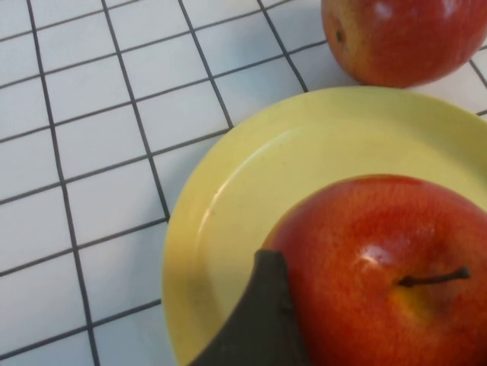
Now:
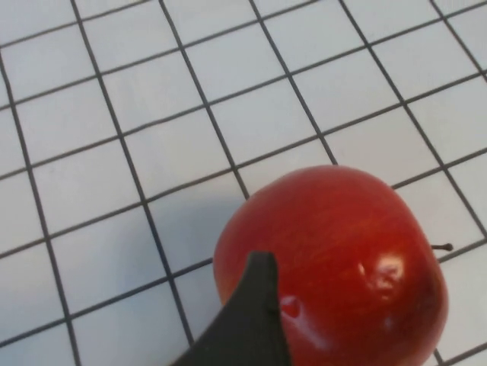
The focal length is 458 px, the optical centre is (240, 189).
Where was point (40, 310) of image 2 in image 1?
[182, 81]
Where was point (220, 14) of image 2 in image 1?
out of view
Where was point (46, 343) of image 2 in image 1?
[187, 100]
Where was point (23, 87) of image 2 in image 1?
out of view
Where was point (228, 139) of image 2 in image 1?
out of view
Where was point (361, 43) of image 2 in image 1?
out of view
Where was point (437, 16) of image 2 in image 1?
out of view
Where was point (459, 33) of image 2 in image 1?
out of view
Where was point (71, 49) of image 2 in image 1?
out of view
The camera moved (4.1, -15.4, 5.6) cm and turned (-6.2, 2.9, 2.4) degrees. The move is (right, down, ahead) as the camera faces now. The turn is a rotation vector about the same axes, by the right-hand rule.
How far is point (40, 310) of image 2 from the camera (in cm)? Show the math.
In image 1: (182, 81)
Lens distortion: small
Without the rotation = (182, 81) rotated by (6.2, -2.9, -2.4) degrees = (150, 29)
Disparity in y = 29 − 310 = -281 px
Pixels from centre = 29 − 189 = -160 px
Depth = (focal length × move down − pixels from centre × move ahead) / disparity = (458 × (-15.4) − (-160) × 5.6) / (-281) = (-7053.2 − (-896)) / (-281) = -6157.2 / (-281) = 21.9 cm
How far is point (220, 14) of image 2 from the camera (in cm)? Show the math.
In image 1: out of view, so can't triangulate
Depth by eye ≈ 26.9 cm
